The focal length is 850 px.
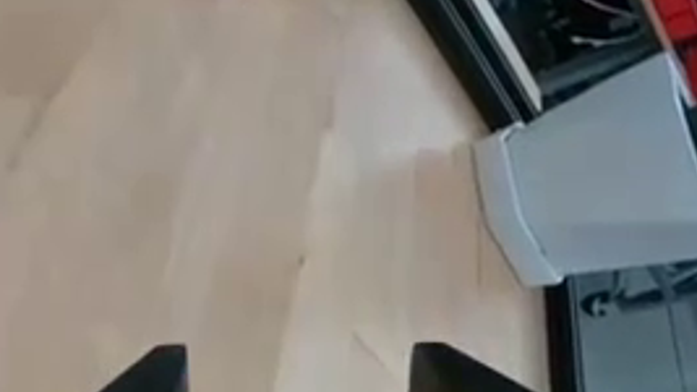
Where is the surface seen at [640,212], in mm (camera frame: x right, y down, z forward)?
(183, 12, 575)

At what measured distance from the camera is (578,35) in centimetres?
377.3

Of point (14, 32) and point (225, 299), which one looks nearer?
point (14, 32)

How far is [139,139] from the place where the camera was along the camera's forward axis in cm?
30.2

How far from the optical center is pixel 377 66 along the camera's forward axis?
529 mm

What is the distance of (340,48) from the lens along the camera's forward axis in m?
0.49

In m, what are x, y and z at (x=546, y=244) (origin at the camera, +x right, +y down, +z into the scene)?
(0.134, 0.034, 0.613)

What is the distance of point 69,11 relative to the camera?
289mm

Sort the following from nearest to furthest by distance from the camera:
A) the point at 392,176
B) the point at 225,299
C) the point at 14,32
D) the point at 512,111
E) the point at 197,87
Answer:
the point at 14,32 → the point at 225,299 → the point at 197,87 → the point at 392,176 → the point at 512,111

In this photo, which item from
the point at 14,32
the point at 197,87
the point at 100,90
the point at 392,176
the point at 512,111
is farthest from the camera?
the point at 512,111

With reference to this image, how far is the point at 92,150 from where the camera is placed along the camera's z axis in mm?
277

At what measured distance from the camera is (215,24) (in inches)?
14.77

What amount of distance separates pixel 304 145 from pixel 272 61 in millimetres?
43

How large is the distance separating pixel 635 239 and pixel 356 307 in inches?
10.14

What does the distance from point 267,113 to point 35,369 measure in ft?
0.63

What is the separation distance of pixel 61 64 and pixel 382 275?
220 millimetres

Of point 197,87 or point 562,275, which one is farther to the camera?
point 562,275

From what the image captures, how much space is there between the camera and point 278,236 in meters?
0.36

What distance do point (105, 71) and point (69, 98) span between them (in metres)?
0.03

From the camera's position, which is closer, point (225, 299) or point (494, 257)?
point (225, 299)

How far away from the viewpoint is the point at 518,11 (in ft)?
12.69

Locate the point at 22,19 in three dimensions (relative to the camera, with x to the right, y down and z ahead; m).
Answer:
(-0.108, -0.058, 0.267)

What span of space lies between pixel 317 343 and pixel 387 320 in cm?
7.3
